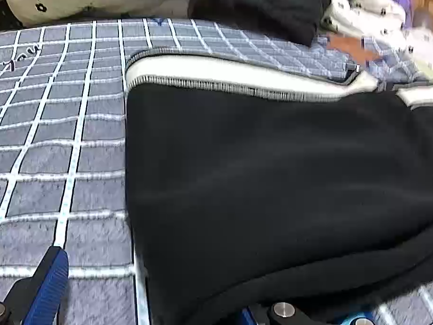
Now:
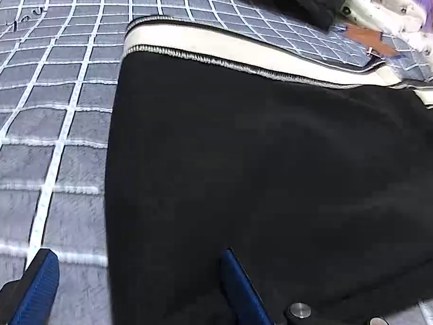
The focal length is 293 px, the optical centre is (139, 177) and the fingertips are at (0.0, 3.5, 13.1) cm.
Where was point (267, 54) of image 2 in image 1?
[258, 75]
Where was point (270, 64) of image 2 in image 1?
[263, 84]
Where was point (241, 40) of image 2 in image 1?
[232, 64]
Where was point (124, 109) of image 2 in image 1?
[135, 139]
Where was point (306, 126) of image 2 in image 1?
[298, 138]
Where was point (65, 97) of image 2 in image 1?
[70, 133]
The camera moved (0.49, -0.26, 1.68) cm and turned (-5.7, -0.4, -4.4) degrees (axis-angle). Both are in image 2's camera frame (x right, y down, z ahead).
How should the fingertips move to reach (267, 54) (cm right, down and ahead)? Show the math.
Same point in image 1: (258, 75)
Lens distortion: too large to triangulate
Estimated depth ~ 21.4 cm
Right of the camera ~ 10.8 cm
Down from the camera ~ -10.3 cm
Offset = (right, down, depth) - fingertips = (10.8, -10.3, 21.4) - (0.0, 3.5, 13.1) = (10.8, -13.8, 8.3) cm
Between the fingers? no
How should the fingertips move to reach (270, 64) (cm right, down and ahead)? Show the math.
Same point in image 1: (263, 84)
Lens distortion: too large to triangulate
Estimated depth ~ 21.0 cm
Right of the camera ~ 10.8 cm
Down from the camera ~ -9.2 cm
Offset = (right, down, depth) - fingertips = (10.8, -9.2, 21.0) - (0.0, 3.5, 13.1) = (10.8, -12.7, 7.9) cm
Between the fingers? no
